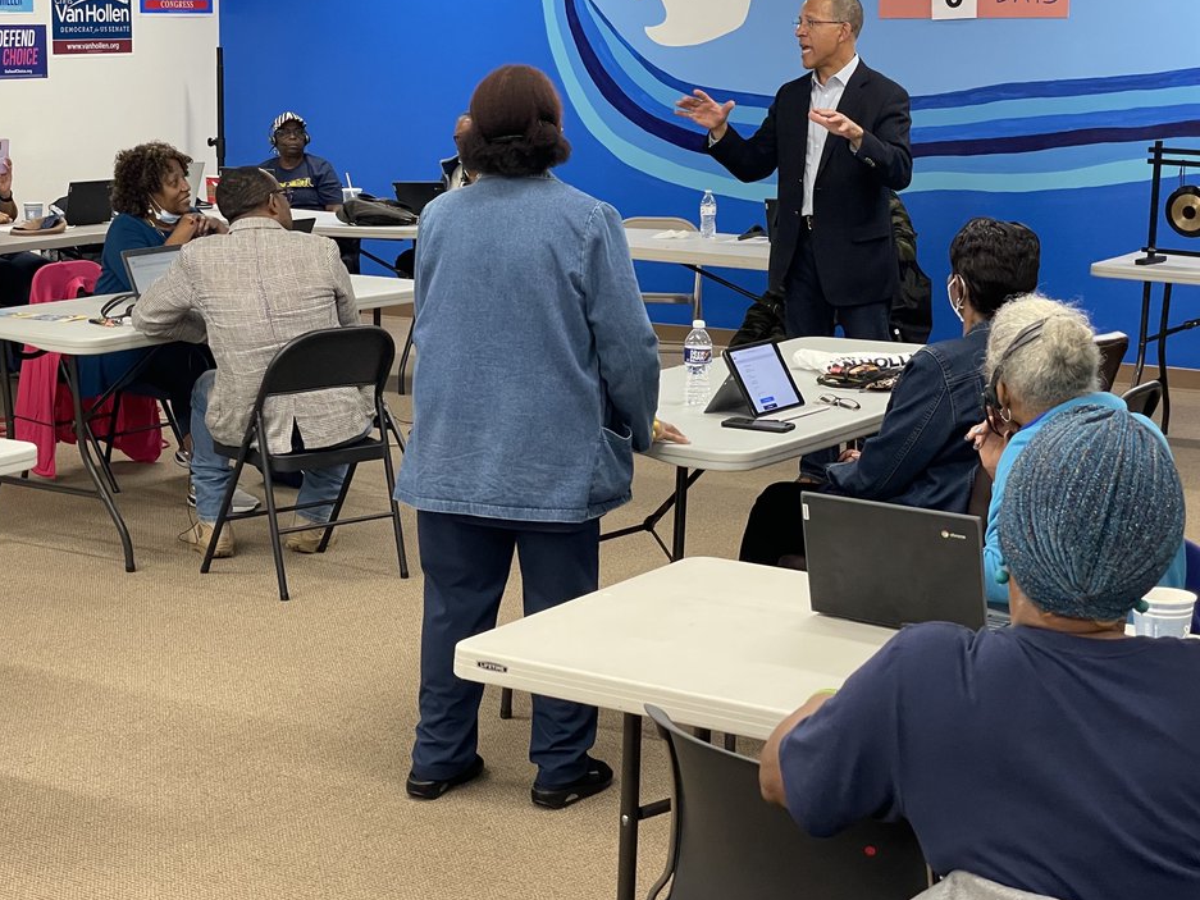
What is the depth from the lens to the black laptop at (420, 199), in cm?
898.4
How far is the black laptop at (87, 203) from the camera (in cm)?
865.6
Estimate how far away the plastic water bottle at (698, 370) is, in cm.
464.1
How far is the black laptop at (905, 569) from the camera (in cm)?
265.2
